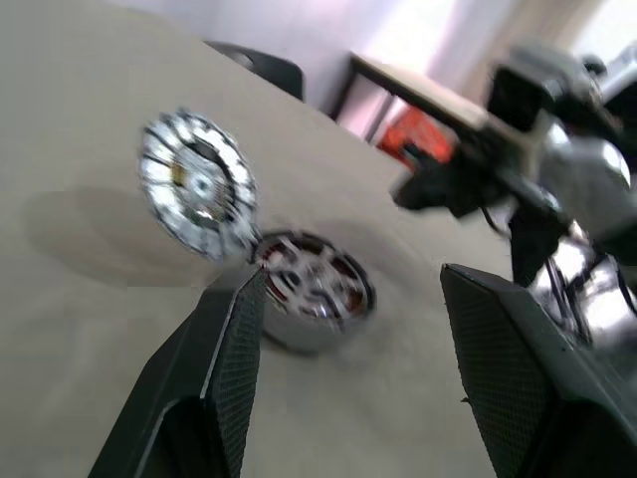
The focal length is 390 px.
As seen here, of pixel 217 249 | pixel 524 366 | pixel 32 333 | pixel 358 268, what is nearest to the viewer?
pixel 524 366

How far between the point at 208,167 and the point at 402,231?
0.232 meters

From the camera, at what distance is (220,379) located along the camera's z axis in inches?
2.49

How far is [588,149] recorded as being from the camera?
296 millimetres

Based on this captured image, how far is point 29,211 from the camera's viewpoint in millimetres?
218

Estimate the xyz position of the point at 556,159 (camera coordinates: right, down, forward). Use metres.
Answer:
(0.188, -0.065, 0.308)

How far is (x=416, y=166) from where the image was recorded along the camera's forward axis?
0.944ft

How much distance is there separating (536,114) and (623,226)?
0.160 meters

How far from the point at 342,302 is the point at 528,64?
182mm

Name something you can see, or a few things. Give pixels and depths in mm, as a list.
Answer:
- lid [197, 185]: 228 mm
- housing [315, 292]: 246 mm

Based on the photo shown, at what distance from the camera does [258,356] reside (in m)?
0.088

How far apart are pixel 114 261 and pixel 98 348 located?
5.9 centimetres

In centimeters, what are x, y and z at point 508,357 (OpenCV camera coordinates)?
(3.4, 2.1, 7.0)

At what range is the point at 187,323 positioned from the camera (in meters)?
0.072

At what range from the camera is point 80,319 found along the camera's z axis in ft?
0.596

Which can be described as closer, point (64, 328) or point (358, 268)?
point (64, 328)

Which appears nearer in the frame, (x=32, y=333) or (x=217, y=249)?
(x=32, y=333)

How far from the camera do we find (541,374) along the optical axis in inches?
2.40
